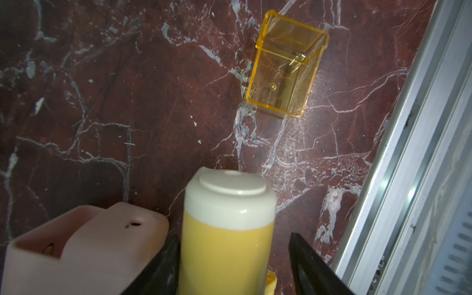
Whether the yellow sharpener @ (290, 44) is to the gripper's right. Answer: Yes.
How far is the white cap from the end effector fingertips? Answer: It measures 1.6 in.
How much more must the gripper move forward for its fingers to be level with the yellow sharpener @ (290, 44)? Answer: Estimated 4.0 in.
